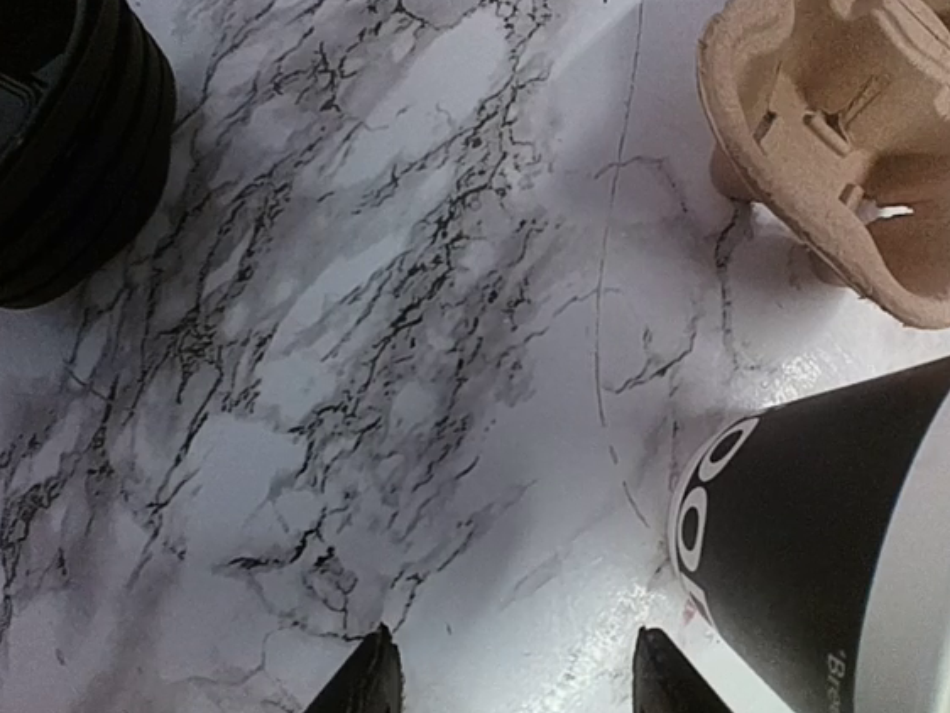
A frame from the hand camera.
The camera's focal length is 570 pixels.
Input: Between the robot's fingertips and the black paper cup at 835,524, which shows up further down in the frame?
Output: the robot's fingertips
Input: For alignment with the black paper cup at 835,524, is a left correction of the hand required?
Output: no
